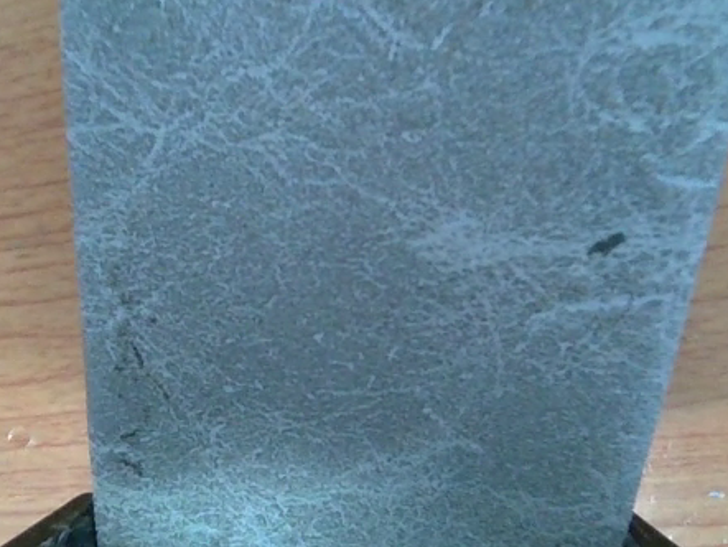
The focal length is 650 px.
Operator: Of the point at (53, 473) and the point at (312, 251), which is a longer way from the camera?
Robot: the point at (53, 473)
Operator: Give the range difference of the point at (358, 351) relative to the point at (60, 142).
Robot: -3.0 cm
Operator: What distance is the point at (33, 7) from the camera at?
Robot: 9.4 cm
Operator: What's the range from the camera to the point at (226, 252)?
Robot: 6.6 cm
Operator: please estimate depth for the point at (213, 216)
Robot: 6.5 cm
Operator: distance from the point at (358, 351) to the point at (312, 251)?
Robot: 1.2 cm
